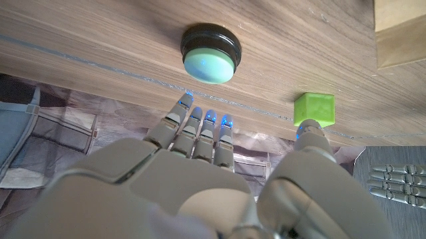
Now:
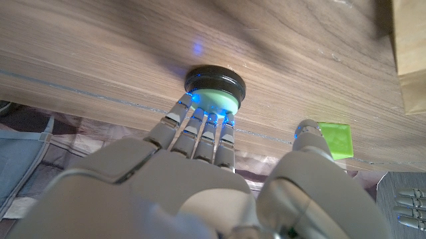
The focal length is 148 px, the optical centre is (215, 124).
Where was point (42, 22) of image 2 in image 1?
out of view
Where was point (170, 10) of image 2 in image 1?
out of view
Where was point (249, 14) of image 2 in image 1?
out of view
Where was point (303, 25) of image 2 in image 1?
out of view
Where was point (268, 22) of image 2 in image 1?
out of view
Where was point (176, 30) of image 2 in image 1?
out of view
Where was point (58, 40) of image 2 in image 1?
out of view
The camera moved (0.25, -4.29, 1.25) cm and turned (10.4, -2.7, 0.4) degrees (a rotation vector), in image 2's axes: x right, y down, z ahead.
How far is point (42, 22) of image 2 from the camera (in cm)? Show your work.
Same point in image 1: out of view, so can't triangulate
Depth by eye ≈ 11.7 cm
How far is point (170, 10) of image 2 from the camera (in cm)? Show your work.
Same point in image 1: out of view, so can't triangulate
Depth by eye ≈ 9.6 cm
